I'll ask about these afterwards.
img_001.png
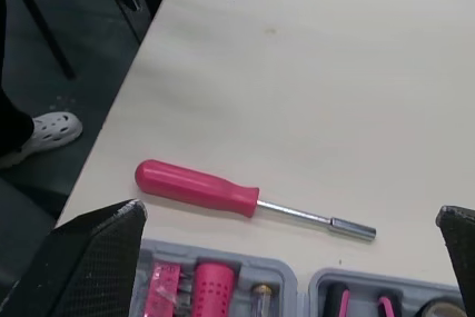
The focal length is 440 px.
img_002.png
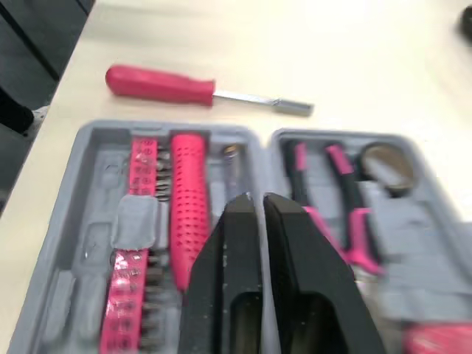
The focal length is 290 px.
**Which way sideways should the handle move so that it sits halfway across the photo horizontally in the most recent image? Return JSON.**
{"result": "right"}

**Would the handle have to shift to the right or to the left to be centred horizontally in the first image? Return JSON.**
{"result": "right"}

